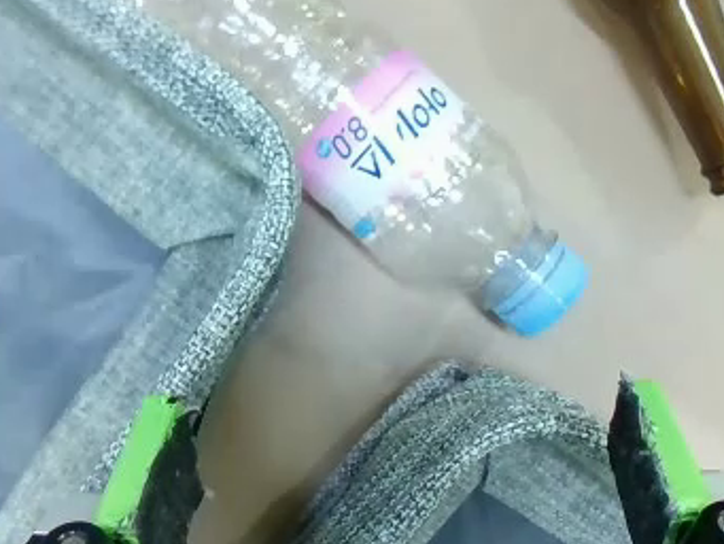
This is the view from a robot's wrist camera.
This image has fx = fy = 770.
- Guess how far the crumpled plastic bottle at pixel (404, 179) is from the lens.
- 24.7 cm.
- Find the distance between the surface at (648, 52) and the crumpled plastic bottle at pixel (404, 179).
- 10.5 cm.
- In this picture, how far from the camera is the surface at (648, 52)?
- 26.1 cm.
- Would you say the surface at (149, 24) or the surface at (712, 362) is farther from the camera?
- The surface at (712, 362).
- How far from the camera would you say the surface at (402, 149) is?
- 24.7 cm.
